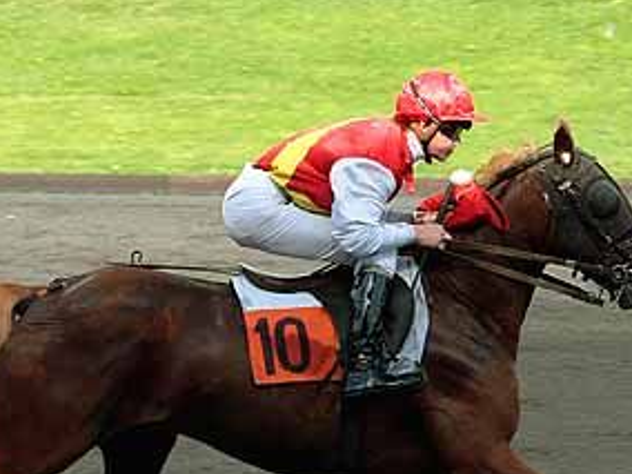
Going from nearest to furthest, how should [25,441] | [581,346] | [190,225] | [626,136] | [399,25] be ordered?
[25,441]
[581,346]
[190,225]
[626,136]
[399,25]

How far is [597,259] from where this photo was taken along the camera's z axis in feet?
59.6

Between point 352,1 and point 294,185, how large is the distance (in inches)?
1423

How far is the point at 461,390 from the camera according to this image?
1755 centimetres

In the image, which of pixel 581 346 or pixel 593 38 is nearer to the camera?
pixel 581 346

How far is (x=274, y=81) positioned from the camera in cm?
4819

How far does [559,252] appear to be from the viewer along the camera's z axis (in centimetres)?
1819

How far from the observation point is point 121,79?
4882 cm

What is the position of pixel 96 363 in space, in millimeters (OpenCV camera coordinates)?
(-703, 407, 16940)

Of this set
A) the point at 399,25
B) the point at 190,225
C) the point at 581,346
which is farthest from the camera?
the point at 399,25

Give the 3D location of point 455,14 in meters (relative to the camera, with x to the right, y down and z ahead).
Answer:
(1.39, -2.22, 52.79)

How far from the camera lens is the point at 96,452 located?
23.7 metres

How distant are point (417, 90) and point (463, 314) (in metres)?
0.77

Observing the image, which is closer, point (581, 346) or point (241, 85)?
point (581, 346)

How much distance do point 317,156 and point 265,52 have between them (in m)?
32.8

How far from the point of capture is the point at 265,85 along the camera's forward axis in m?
47.8

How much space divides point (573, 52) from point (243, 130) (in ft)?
21.7

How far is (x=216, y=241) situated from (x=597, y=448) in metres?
11.5

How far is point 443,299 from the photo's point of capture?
58.8 ft

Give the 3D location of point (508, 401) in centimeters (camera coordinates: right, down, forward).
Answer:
(64, 55, 1763)

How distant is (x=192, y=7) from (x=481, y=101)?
8327mm

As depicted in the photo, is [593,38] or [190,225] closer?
[190,225]

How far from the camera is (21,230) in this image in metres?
36.0
